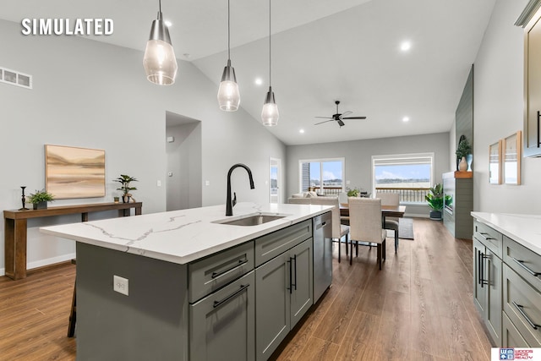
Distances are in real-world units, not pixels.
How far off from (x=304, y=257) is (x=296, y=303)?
34 centimetres

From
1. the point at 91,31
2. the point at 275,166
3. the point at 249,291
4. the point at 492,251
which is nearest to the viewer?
the point at 249,291

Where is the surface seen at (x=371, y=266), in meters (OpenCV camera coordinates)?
(1.36, 1.16, 3.36)

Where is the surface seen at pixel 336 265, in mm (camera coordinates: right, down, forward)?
(919, 1171, 3441)

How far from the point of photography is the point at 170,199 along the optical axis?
20.3ft

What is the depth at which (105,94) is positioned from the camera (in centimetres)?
396

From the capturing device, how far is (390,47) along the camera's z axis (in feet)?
14.2

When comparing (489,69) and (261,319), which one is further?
(489,69)

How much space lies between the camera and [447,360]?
161 centimetres

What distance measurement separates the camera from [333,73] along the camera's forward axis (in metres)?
5.16

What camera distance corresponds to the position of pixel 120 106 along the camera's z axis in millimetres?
4164

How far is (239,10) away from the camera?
341cm

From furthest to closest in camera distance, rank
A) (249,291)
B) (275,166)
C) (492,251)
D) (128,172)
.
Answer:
(275,166), (128,172), (492,251), (249,291)

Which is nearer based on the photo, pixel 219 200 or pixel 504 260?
pixel 504 260

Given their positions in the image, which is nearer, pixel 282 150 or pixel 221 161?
pixel 221 161

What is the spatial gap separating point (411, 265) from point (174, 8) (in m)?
4.66

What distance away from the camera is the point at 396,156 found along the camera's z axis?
8148 mm

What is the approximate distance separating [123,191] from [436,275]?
4742 millimetres

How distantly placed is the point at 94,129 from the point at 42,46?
1172 millimetres

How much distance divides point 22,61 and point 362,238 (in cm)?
499

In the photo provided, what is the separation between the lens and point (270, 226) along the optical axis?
1.48 metres

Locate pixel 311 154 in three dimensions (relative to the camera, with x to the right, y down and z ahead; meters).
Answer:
(1.56, -1.00, 9.48)

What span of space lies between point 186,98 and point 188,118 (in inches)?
16.7
